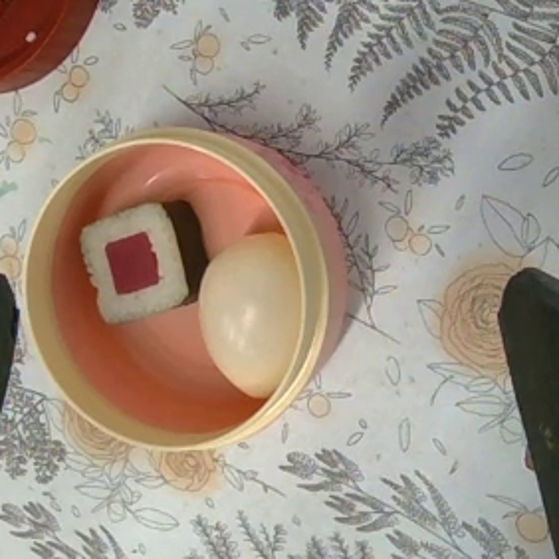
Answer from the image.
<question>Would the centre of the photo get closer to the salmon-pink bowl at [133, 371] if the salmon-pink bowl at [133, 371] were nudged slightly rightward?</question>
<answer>Yes</answer>
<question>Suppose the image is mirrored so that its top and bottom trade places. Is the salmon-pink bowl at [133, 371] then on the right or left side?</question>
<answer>Left</answer>
